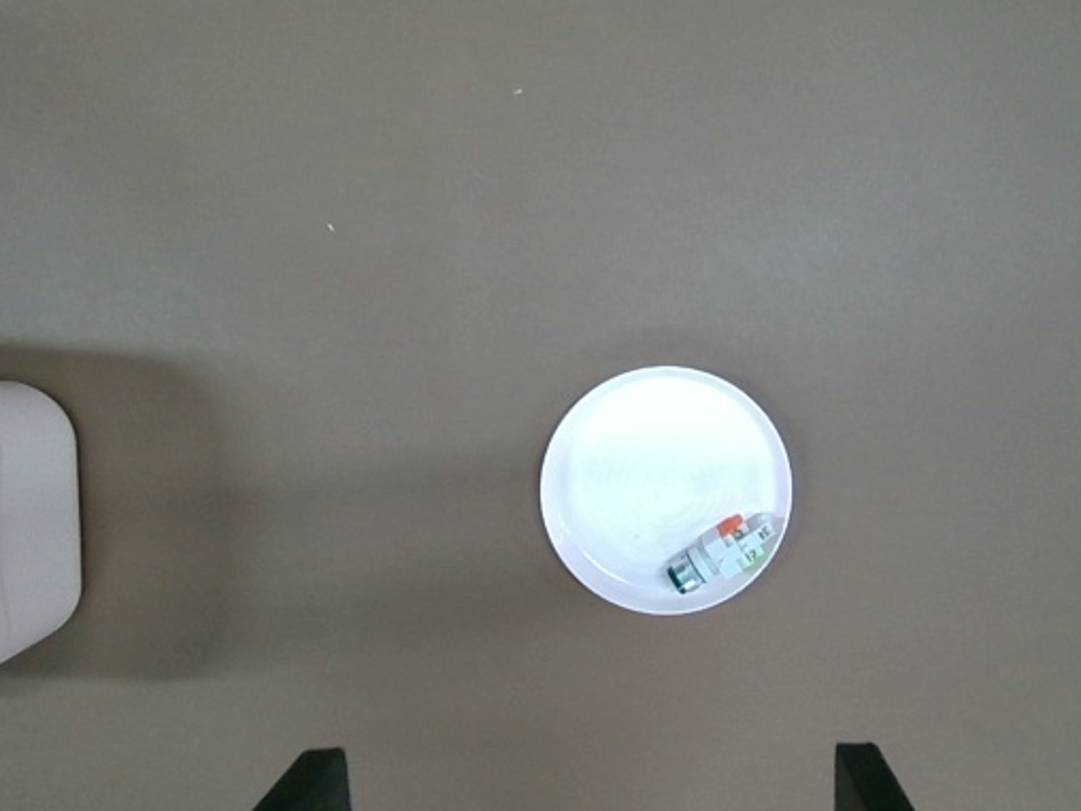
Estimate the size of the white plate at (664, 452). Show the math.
Physical size ≈ 18.4 cm
Edges: (541, 490), (790, 490)
Size in pixels = 790 - 541 = 249 px
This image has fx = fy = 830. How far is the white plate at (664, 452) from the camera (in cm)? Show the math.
Distance = focal length * physical size / size in pixels = 830 * 18.4 / 249 = 61.3 cm
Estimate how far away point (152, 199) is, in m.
0.597
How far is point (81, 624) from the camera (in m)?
0.643
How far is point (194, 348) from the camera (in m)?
0.612
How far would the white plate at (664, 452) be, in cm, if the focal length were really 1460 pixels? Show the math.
Distance = focal length * physical size / size in pixels = 1460 * 18.4 / 249 = 107.9 cm
